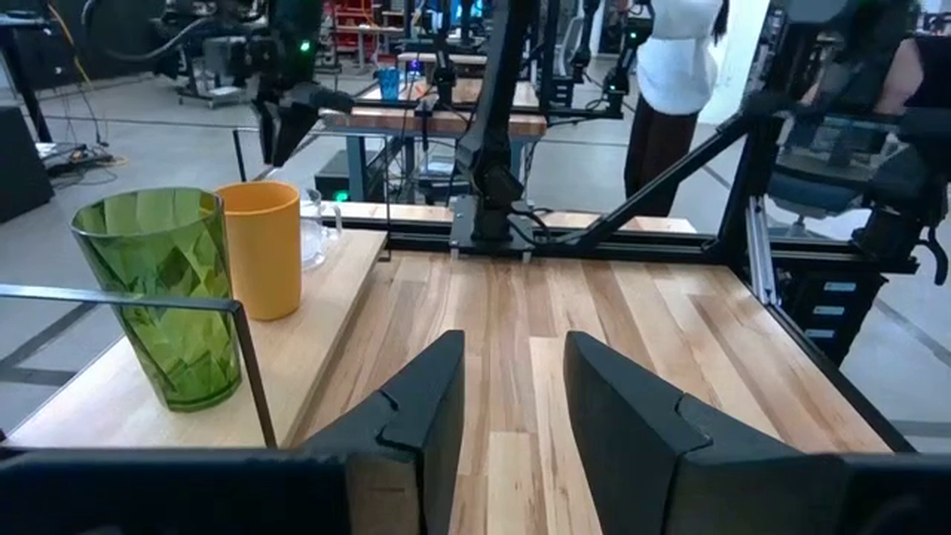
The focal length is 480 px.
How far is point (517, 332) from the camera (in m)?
0.57
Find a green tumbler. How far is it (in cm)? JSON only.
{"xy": [164, 238], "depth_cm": 30.2}
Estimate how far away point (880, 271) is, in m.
0.73
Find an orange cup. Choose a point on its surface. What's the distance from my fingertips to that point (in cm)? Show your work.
Where the fingertips would meet: at (523, 356), depth ≈ 11.0 cm
Orange cup: at (253, 235), depth ≈ 42.3 cm
Forward = object depth - fingertip depth = 42.3 - 11.0 = 31.3 cm
Right of the fingertips ≈ -21.0 cm
Down from the fingertips ≈ -5.1 cm
Straight-line distance = √(forward² + right² + down²) = √(31.3² + (-21.0)² + (-5.1)²) = 38.0 cm
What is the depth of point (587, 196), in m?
3.16
